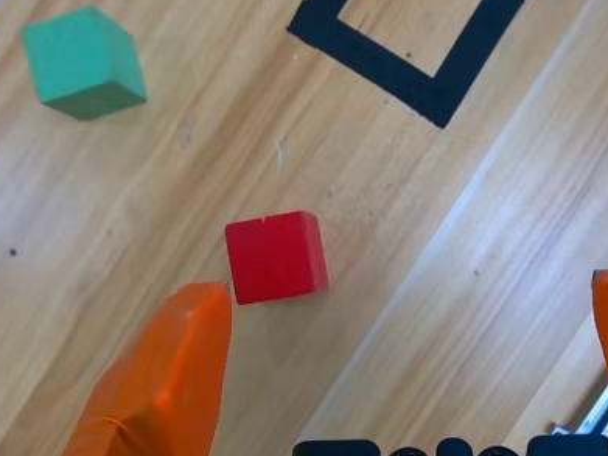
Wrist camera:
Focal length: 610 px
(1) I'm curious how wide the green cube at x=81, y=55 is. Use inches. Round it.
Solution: 2 inches.
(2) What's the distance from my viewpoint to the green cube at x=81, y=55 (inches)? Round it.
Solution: 12 inches.
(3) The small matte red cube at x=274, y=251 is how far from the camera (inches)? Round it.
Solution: 12 inches.
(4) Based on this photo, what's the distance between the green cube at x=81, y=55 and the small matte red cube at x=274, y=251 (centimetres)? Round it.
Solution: 14 centimetres.
